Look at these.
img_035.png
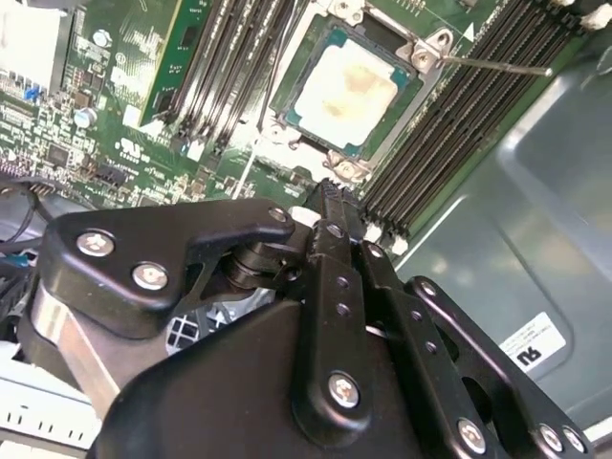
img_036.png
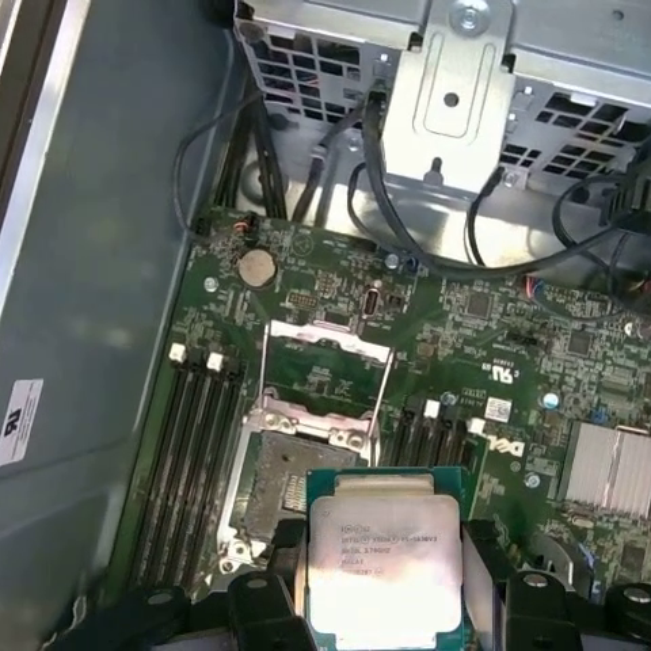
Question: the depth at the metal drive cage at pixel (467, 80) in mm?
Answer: around 219 mm

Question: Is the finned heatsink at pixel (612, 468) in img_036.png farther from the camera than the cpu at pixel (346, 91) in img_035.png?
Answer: yes

